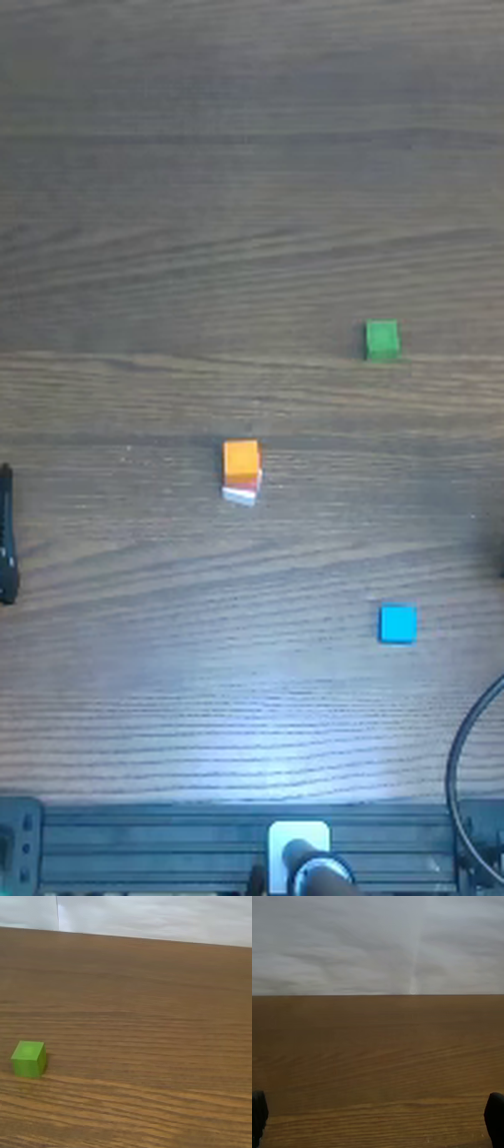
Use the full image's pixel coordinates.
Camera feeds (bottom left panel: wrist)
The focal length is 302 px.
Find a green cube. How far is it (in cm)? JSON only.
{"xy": [27, 1058], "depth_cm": 30.5}
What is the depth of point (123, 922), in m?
0.622
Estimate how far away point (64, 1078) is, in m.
0.317
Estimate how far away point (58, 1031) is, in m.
0.380
